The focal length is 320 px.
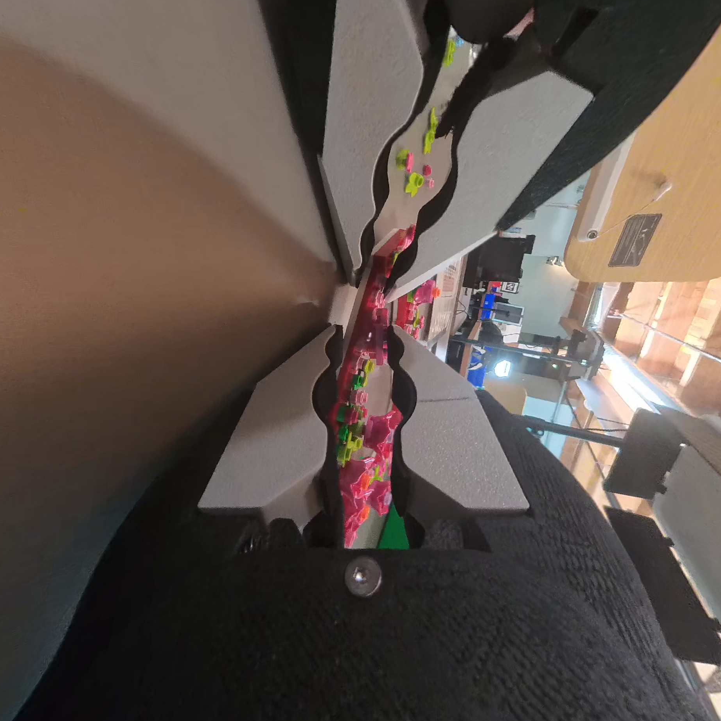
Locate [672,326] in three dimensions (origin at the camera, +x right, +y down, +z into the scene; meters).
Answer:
(4.446, -0.501, 4.402)

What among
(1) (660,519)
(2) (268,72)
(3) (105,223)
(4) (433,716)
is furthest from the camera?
(1) (660,519)

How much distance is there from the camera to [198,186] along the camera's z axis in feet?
0.244

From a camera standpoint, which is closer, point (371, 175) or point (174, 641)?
point (174, 641)

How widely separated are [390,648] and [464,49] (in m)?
0.388

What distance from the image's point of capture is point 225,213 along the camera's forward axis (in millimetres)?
83

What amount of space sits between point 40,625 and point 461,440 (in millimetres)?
95

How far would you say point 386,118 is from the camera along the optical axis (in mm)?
88

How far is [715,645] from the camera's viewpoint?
1.203 ft

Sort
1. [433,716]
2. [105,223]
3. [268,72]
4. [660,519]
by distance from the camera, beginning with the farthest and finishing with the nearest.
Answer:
[660,519] → [268,72] → [105,223] → [433,716]

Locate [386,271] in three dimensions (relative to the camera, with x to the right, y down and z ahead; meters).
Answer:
(0.012, -0.043, 0.149)

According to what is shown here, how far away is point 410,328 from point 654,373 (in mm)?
6232

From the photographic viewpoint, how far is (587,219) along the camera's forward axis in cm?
39.6

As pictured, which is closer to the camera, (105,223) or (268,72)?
(105,223)

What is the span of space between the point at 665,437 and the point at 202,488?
68.9 cm

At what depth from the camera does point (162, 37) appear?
6.1cm

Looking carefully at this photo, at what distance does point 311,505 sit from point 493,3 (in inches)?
5.32

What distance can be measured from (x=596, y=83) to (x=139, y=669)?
136mm

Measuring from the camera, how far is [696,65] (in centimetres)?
30.8

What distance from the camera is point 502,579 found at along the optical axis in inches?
1.95

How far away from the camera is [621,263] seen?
1.432 ft

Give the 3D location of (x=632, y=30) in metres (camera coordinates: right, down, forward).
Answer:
(0.056, -0.068, 0.063)

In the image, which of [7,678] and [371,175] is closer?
[7,678]
